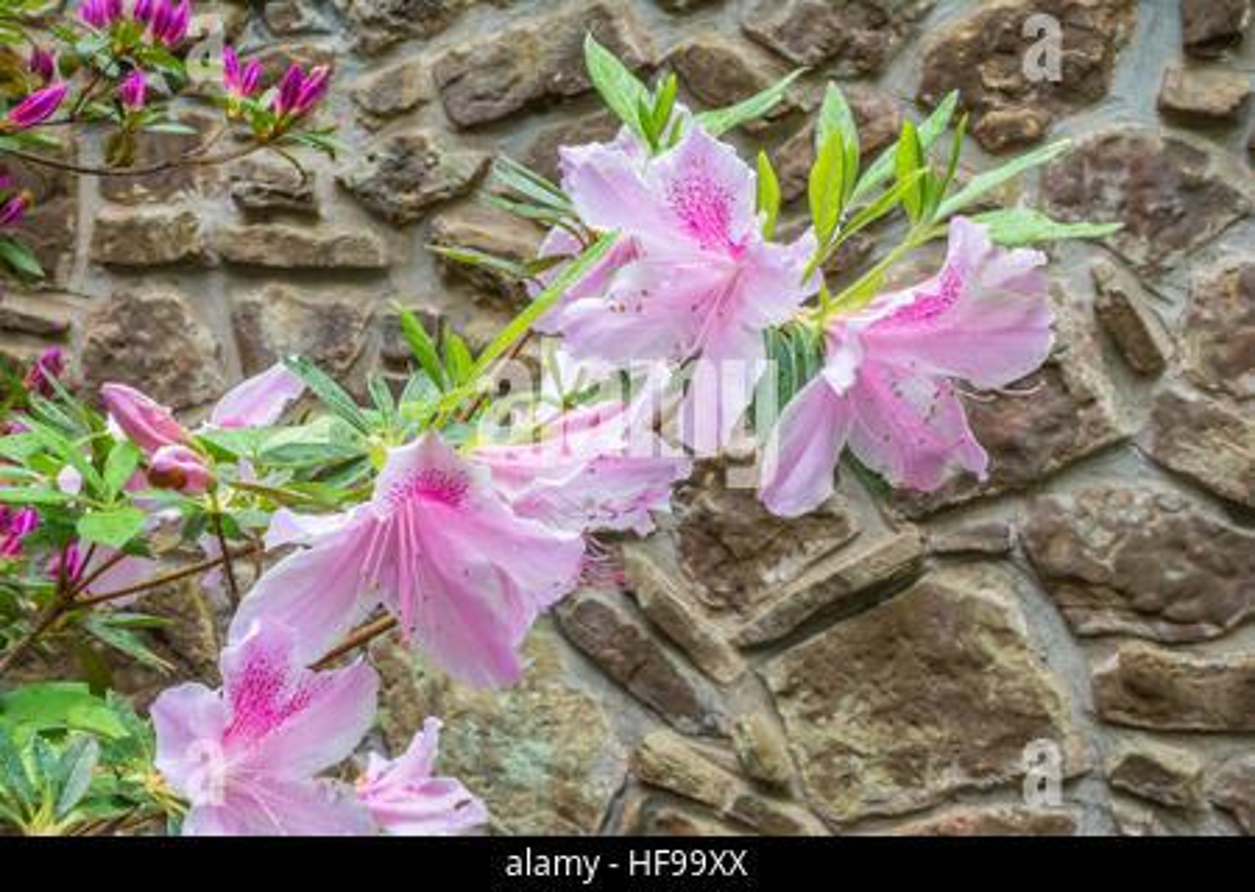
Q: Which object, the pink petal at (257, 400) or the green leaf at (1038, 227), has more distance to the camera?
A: pink petal
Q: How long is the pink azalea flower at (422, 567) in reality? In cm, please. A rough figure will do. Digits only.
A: 8
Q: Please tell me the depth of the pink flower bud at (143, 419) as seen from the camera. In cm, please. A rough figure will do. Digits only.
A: 49
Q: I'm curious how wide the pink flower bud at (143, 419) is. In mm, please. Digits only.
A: 12
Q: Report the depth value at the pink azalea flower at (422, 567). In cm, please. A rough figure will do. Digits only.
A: 43
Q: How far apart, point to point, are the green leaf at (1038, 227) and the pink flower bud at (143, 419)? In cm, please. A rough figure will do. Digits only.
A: 25
